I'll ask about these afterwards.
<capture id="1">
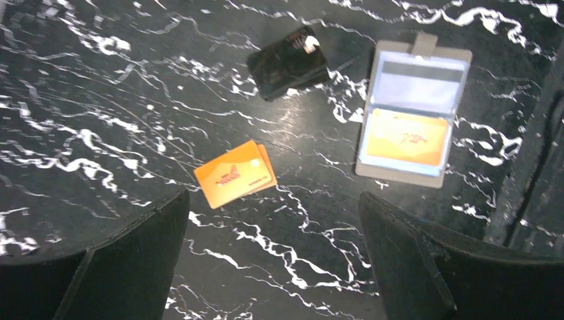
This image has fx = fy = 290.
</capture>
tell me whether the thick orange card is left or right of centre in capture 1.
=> Right
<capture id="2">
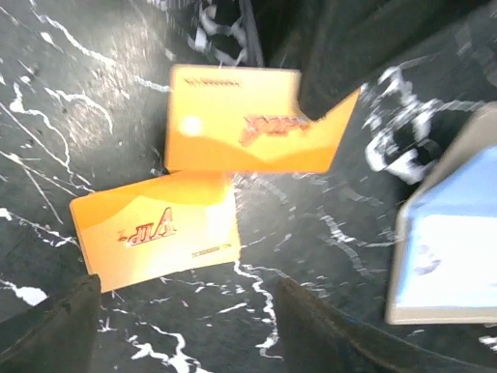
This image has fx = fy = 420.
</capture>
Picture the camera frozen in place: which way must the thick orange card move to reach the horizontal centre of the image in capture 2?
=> Right
